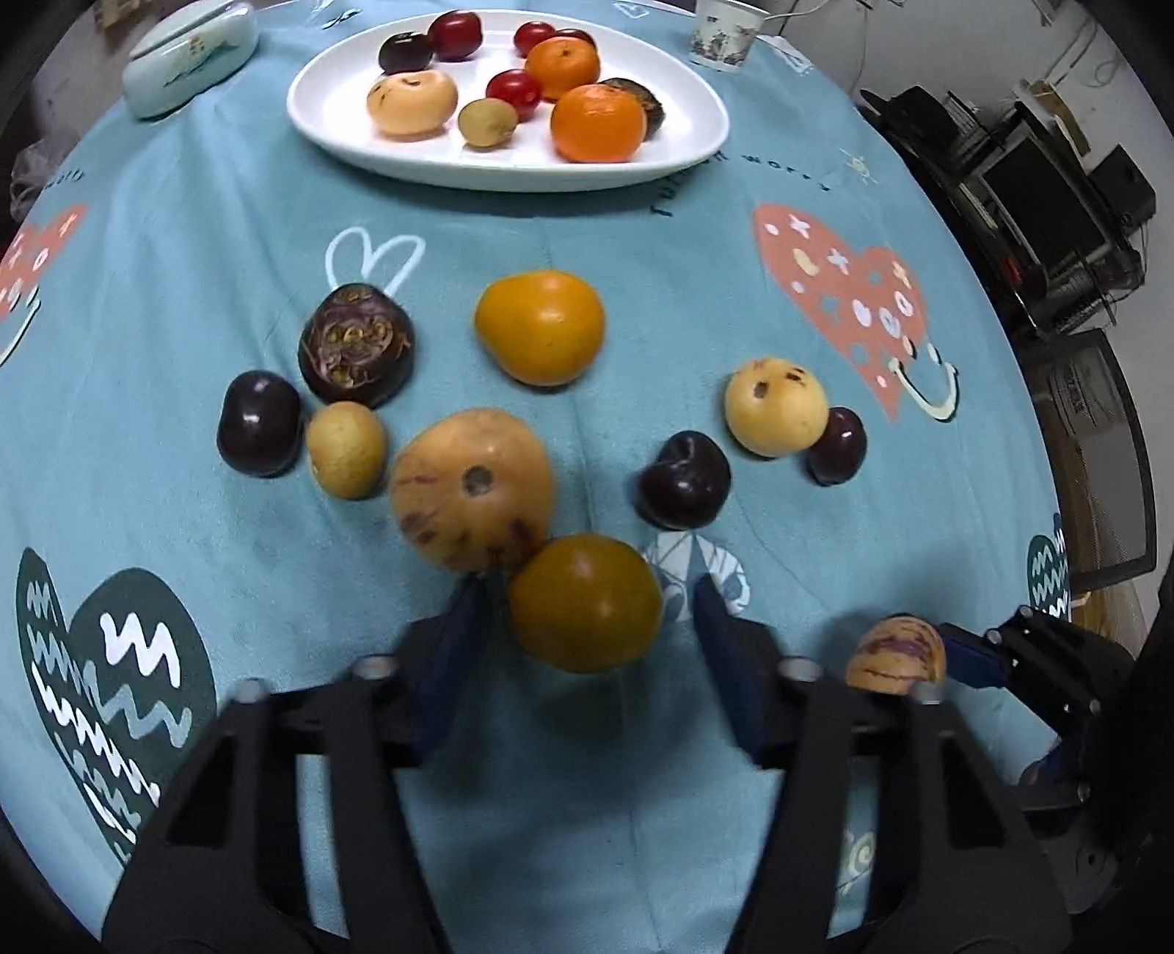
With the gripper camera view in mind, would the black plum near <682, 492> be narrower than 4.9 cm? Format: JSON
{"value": true}

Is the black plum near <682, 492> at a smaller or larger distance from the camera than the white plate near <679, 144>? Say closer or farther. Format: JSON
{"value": "closer"}

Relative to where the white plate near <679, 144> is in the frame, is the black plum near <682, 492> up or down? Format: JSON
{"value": "down"}

